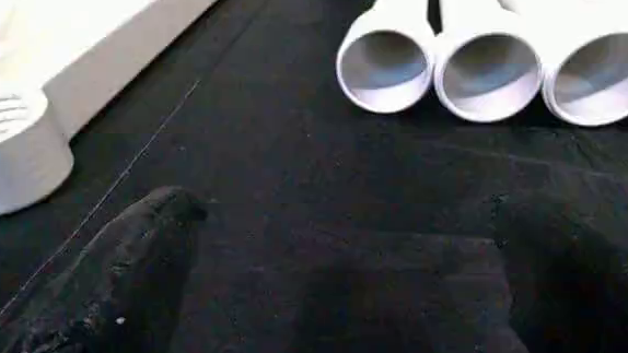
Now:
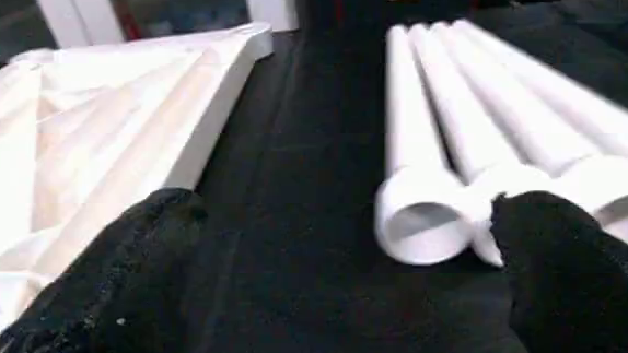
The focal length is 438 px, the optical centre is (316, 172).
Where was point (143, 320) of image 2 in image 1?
on the gripper
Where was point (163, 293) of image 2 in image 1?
on the gripper
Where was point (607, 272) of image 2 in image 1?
on the gripper
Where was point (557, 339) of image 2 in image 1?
on the gripper
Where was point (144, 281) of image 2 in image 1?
on the gripper
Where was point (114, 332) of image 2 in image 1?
on the gripper
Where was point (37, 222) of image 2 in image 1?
[6, 44]
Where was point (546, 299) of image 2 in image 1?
on the gripper
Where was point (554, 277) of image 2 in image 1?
on the gripper
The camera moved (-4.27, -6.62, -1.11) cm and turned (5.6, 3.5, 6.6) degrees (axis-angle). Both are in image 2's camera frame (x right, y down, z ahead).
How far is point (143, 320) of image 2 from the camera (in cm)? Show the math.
Same point in image 1: it moves with the camera, so can't triangulate
Estimated depth ≈ 7.1 cm
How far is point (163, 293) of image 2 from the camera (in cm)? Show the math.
Same point in image 1: it moves with the camera, so can't triangulate
Estimated depth ≈ 7.8 cm
